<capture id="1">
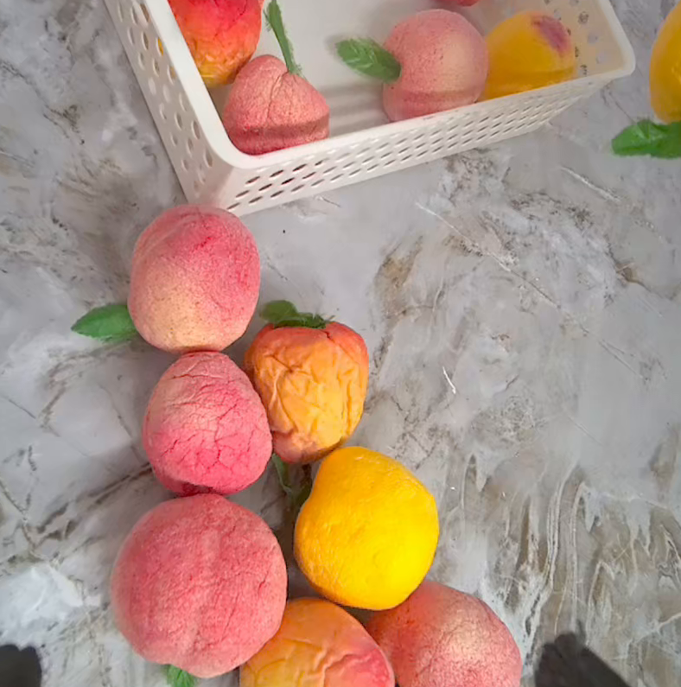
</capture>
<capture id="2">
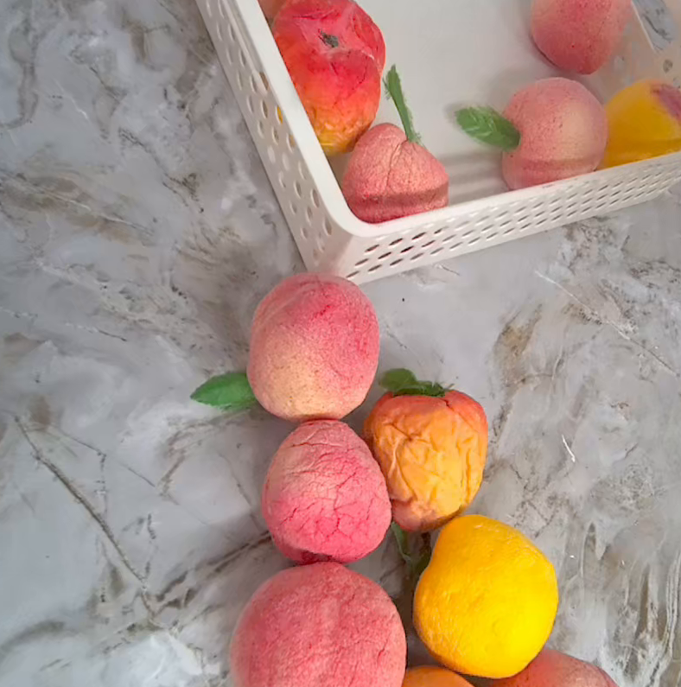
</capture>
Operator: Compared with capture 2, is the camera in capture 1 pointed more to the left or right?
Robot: right
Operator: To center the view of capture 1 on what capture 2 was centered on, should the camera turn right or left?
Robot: left
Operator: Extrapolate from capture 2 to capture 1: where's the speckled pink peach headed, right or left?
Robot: left
